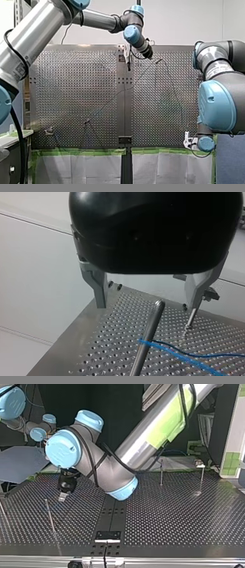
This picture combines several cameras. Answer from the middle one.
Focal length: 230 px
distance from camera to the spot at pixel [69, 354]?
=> 366 mm.
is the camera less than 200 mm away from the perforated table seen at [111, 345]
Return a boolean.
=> False
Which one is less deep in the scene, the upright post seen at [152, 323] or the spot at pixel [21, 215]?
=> The upright post seen at [152, 323].
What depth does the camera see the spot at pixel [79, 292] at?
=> 1300 mm.
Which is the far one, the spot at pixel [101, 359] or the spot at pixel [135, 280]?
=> The spot at pixel [135, 280].
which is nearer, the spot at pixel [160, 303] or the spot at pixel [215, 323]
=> The spot at pixel [160, 303].
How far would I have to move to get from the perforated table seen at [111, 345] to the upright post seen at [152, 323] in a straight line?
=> 199 mm.
